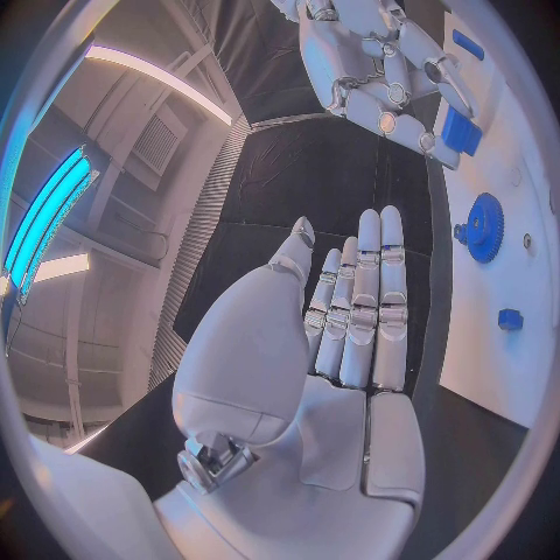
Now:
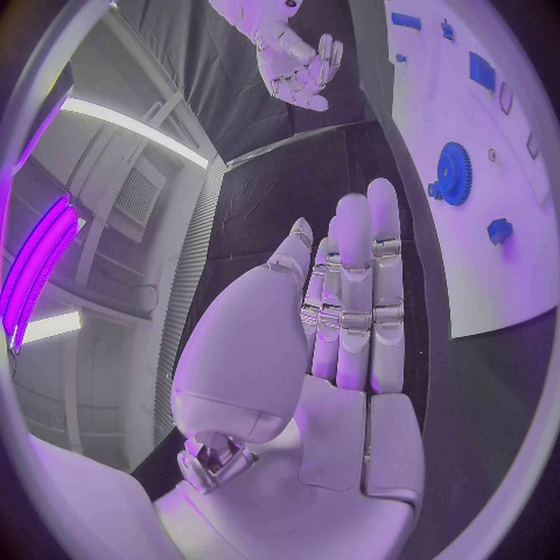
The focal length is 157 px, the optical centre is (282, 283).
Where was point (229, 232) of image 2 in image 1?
[245, 197]
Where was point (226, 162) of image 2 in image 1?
[251, 124]
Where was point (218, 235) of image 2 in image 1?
[234, 197]
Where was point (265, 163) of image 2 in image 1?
[291, 133]
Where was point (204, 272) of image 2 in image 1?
[216, 232]
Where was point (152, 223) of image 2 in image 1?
[169, 173]
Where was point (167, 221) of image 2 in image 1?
[184, 172]
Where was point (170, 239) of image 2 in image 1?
[186, 192]
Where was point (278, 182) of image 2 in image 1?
[302, 156]
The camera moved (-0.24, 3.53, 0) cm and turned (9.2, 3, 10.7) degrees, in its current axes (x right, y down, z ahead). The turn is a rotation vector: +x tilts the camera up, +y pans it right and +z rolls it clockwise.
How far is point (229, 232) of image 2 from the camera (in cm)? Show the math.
Same point in image 1: (245, 197)
Lens distortion: too large to triangulate
Depth by eye: about 106.5 cm
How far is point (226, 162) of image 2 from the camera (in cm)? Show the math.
Same point in image 1: (251, 124)
Lens distortion: too large to triangulate
Depth by eye: about 131.8 cm
